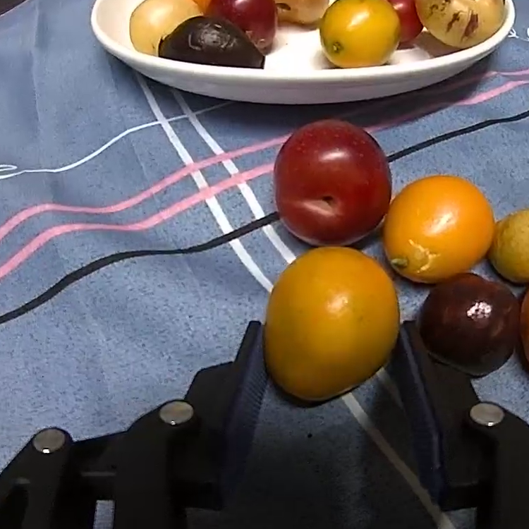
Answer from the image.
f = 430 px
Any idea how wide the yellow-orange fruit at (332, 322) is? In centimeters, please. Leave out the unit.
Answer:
3.6
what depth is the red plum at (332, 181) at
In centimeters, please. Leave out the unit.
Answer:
13.1
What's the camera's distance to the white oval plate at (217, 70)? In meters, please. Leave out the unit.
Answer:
0.155
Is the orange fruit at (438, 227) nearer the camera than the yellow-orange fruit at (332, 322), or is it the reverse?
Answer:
yellow-orange fruit
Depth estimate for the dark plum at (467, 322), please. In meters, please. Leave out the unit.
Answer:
0.116
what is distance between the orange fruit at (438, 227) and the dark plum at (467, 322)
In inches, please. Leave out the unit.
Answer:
1.2
